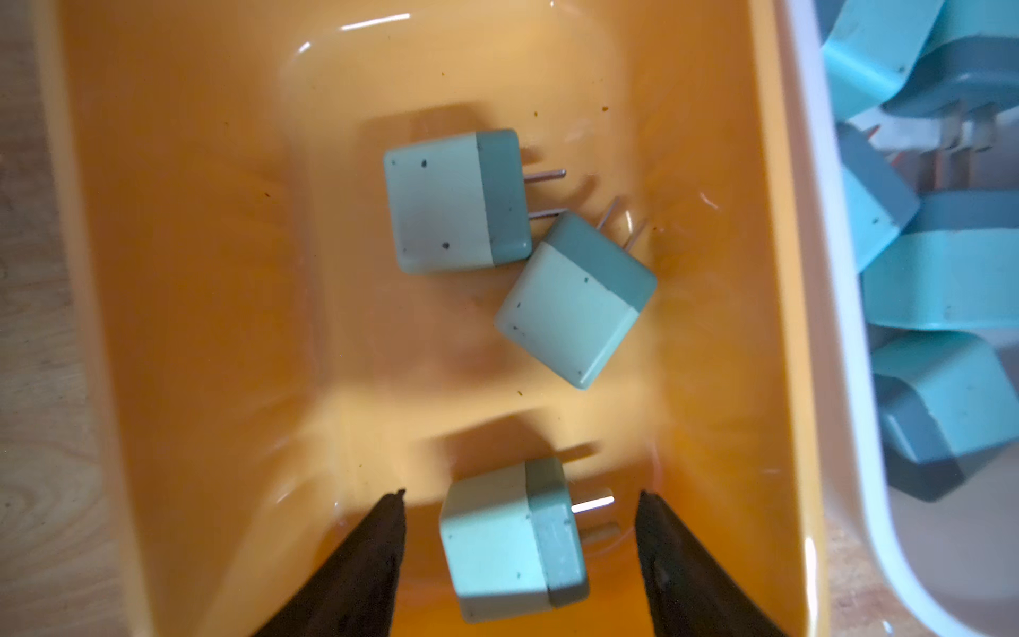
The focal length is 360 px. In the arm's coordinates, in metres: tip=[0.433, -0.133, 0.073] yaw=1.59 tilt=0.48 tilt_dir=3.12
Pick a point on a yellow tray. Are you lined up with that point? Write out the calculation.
Yellow tray: pixel (220, 275)
Where the gripper would land: (513, 440)
Offset right in the picture: about -0.089 m
Offset up in the picture: about 0.060 m
Picture right, in the arm's axes = (cos(yaw), sin(yaw)) = (cos(1.59), sin(1.59)) = (-0.019, 1.000)
Picture up, in the arm's axes = (-sin(yaw), cos(yaw)) = (-1.000, -0.019)
Move = offset right * picture right + offset up * picture up = -0.089 * (-0.019, 1.000) + 0.060 * (-1.000, -0.019) = (-0.058, -0.090) m
New position = tip + move = (0.433, -0.133) + (-0.058, -0.090) = (0.375, -0.223) m
Length of the move = sqrt((-0.058)^2 + (-0.090)^2) = 0.107 m
Lined up (within 0.02 m)? 0.107 >= 0.02, so no
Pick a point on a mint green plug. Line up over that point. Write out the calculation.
Mint green plug: pixel (507, 543)
Where the gripper would land: (513, 440)
Offset right in the picture: about -0.002 m
Offset up in the picture: about -0.024 m
Picture right, in the arm's axes = (cos(yaw), sin(yaw)) = (cos(1.59), sin(1.59)) = (-0.019, 1.000)
Picture up, in the arm's axes = (-sin(yaw), cos(yaw)) = (-1.000, -0.019)
Move = offset right * picture right + offset up * picture up = -0.002 * (-0.019, 1.000) + (-0.024) * (-1.000, -0.019) = (0.024, -0.002) m
New position = tip + move = (0.433, -0.133) + (0.024, -0.002) = (0.457, -0.135) m
Length of the move = sqrt(0.024^2 + (-0.002)^2) = 0.024 m
Already lined up (within 0.02 m)? 0.024 >= 0.02, so no
